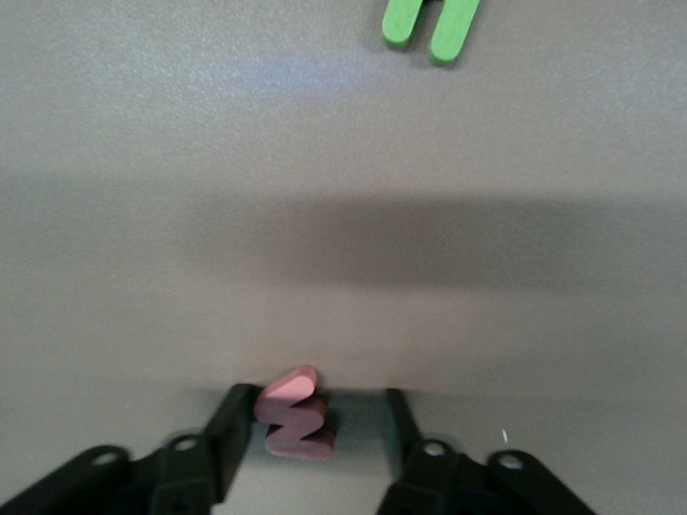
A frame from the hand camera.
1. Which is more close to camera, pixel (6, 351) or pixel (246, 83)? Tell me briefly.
Pixel (246, 83), I think.
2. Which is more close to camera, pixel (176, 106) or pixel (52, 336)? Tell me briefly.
Pixel (176, 106), I think.
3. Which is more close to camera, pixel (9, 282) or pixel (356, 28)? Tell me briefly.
Pixel (356, 28), I think.
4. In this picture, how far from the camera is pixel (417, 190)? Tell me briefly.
13.3 cm or so.
